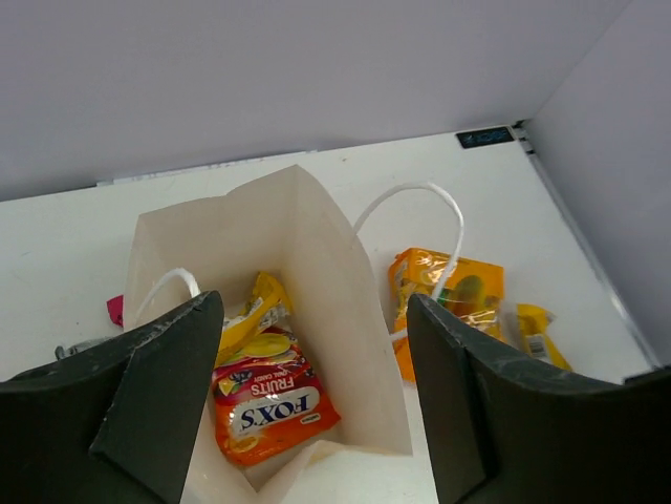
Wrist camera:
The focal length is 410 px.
- How far would my fingertips travel in a straight line to get to the paper bag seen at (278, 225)?
- About 207mm from the paper bag.
- How far left or right should I steer the arm to line up with the yellow pouch seen at (268, 305)?
- Just about 61mm left.
- how far in front of the tool tip is the yellow pouch seen at (268, 305), along the approach
- 165mm ahead.
